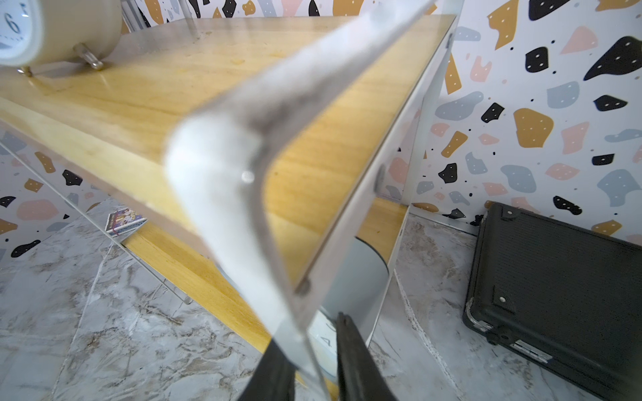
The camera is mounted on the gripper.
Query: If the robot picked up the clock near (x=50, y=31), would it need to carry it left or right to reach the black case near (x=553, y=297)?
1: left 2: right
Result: 2: right
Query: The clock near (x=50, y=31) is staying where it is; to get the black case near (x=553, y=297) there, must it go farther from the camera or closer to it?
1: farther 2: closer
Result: 2: closer
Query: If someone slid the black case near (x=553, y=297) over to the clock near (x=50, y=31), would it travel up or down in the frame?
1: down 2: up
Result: 2: up
